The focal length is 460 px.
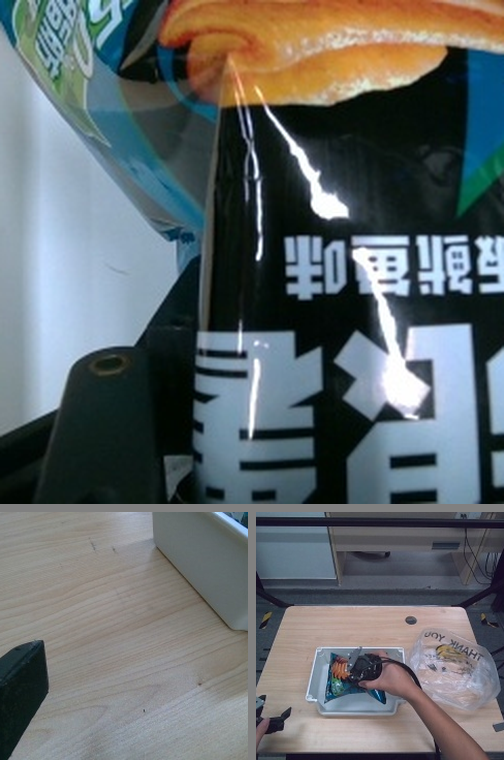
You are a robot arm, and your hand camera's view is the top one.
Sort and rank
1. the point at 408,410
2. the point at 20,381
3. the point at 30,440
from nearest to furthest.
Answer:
the point at 408,410 → the point at 30,440 → the point at 20,381

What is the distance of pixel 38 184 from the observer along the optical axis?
0.165 m

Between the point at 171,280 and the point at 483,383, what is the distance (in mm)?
122

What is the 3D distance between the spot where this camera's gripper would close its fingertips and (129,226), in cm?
8.8

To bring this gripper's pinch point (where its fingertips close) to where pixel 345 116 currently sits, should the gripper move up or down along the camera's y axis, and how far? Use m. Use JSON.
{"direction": "up", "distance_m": 0.027}

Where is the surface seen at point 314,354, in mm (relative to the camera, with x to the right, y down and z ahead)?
(8, 13, 60)

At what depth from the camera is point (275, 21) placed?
64 mm

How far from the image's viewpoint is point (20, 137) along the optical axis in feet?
0.541

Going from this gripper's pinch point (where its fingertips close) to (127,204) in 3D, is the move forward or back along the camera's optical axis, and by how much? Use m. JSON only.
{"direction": "forward", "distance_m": 0.057}

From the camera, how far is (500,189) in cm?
6.0

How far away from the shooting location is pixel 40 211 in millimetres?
164

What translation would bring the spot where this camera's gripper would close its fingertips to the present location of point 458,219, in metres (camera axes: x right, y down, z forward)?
(0.006, -0.013, -0.050)

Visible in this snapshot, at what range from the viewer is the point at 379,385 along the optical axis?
0.192ft

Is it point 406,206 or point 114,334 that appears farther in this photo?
point 114,334

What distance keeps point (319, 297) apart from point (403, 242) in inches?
0.54

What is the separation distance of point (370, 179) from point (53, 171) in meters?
0.137

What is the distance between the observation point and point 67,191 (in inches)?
6.54

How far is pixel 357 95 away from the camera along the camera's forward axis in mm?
62

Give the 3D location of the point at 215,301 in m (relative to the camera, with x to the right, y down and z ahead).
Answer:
(-0.005, 0.007, 0.063)

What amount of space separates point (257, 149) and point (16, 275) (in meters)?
0.123

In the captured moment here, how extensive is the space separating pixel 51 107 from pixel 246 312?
0.467 ft

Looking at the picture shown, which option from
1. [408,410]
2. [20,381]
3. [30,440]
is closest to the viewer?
[408,410]

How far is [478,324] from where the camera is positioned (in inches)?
2.31

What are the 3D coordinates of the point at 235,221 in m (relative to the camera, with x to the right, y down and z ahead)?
(-0.002, -0.004, 0.063)

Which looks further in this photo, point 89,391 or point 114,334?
point 114,334

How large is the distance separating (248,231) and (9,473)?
0.056m
